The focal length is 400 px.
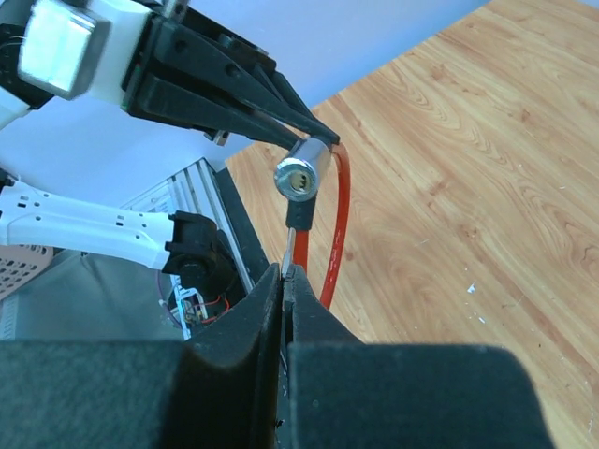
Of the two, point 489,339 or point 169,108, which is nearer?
point 169,108

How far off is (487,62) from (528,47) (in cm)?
7.1

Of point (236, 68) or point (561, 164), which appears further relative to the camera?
point (561, 164)

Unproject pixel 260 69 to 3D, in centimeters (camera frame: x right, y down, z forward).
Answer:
(-2.7, -10.8, 27.9)

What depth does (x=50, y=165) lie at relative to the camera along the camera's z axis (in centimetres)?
73.3

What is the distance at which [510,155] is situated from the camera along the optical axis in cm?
59.1

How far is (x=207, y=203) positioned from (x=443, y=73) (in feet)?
1.64

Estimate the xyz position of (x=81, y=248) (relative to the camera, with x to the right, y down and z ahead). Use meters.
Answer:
(-0.264, 0.029, 0.489)

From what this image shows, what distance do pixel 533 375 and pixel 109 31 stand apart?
1.638 feet

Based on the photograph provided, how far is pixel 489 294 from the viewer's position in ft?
1.63

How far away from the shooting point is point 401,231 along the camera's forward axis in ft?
1.93

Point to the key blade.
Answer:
(287, 253)

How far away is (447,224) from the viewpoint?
0.57 metres

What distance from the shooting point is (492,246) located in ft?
1.73

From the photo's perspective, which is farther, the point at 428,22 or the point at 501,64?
the point at 428,22

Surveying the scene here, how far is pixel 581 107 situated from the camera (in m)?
0.59

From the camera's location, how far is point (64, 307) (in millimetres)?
756

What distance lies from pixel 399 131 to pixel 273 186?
0.790 ft
